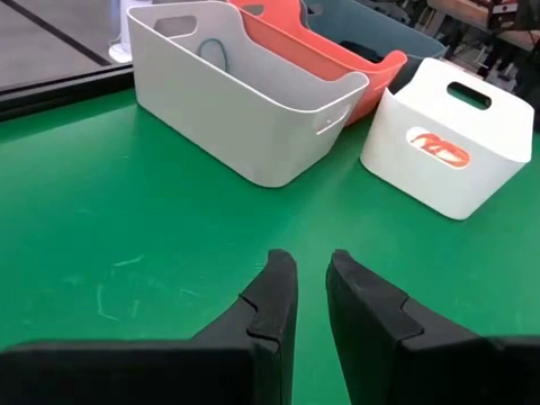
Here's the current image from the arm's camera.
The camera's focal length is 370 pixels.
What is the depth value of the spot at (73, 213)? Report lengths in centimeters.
25.1 cm
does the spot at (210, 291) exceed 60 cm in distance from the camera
no
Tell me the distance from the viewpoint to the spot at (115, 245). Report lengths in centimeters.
24.0 cm
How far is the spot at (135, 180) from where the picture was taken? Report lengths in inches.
11.3 in
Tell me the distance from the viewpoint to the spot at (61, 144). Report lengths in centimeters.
29.4 cm
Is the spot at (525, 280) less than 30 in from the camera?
yes
